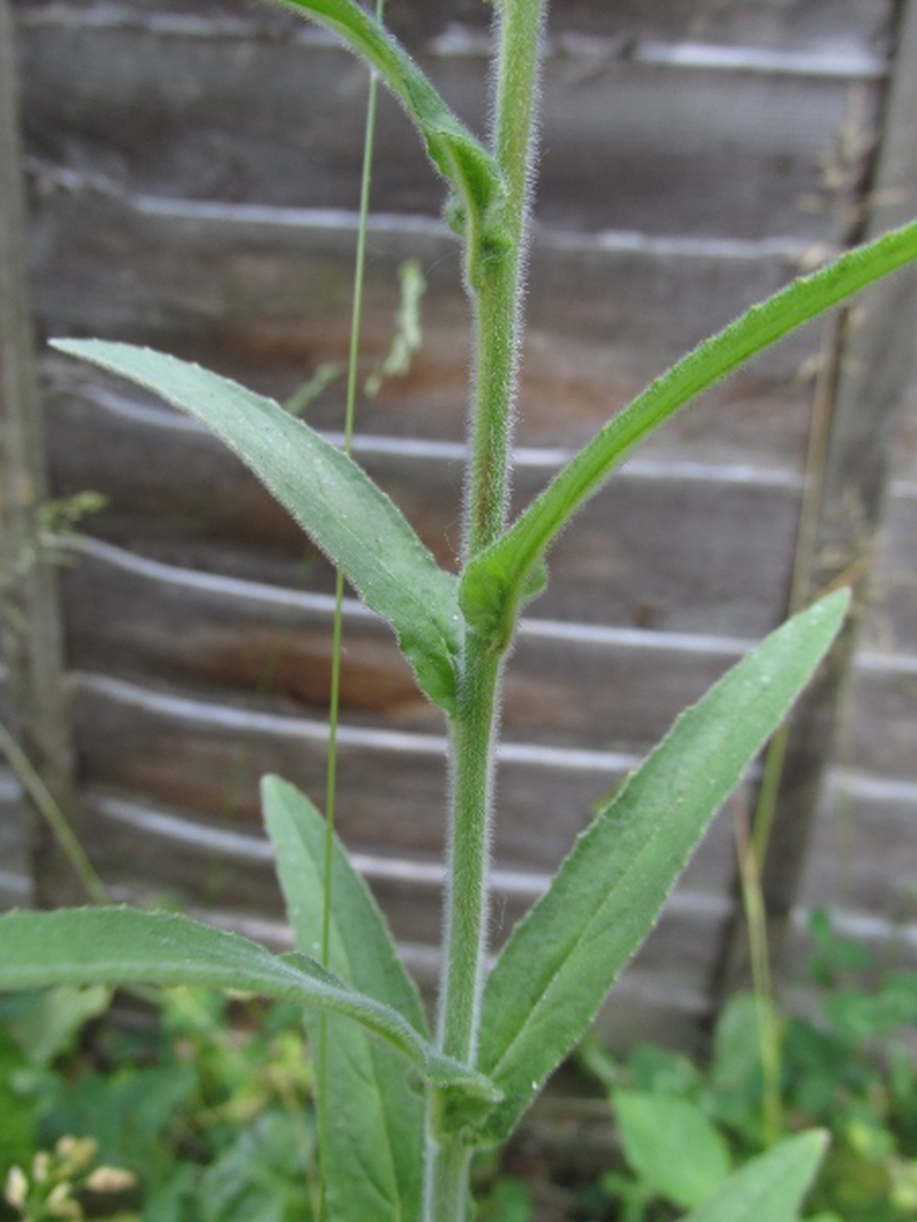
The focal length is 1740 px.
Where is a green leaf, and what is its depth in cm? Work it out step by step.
Pixel: (634, 864)
Endpoints: (483, 1133), (842, 591)
Size in pixels = sqrt((842 - 483)^2 + (1133 - 591)^2) = 650 px
Actual size: about 10.0 cm
Distance from the camera = focal length * actual size / size in pixels = 1740 * 10.0 / 650 = 26.8 cm
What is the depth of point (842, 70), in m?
0.39
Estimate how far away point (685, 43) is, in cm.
39.3
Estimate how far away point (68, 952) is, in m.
0.22
